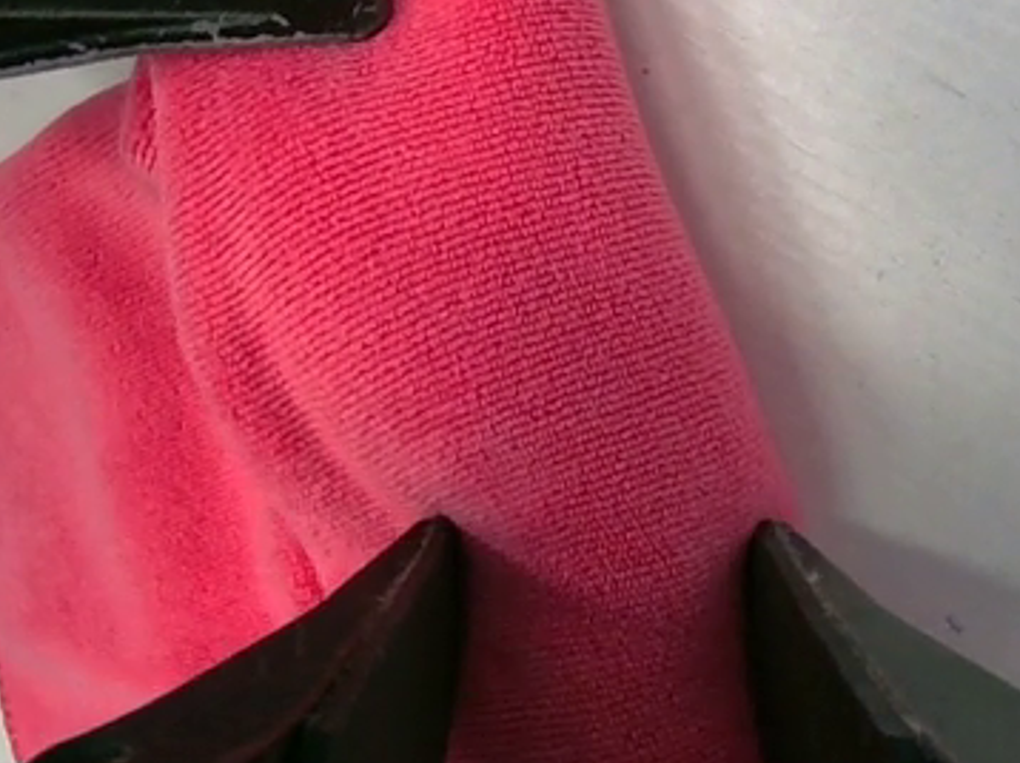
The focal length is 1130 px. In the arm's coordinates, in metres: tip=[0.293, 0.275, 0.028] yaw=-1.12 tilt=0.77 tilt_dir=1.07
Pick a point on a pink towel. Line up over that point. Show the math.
Pink towel: at (292, 303)
Going straight down, the gripper lands at: (605, 548)
Offset right in the image ~ -0.035 m
Offset up in the image ~ 0.033 m
Image right, in the arm's axes = (cos(yaw), sin(yaw)) = (cos(-1.12), sin(-1.12)) = (0.436, -0.900)
Image up, in the arm's axes = (-sin(yaw), cos(yaw)) = (0.900, 0.436)
Move = offset right * image right + offset up * image up = -0.035 * (0.436, -0.900) + 0.033 * (0.900, 0.436) = (0.014, 0.046) m
Goal = tip + move = (0.293, 0.275) + (0.014, 0.046) = (0.307, 0.321) m
Length of the move = sqrt(0.014**2 + 0.046**2) = 0.048 m
Lined up already (within 0.02 m)? 0.048 >= 0.02, so no
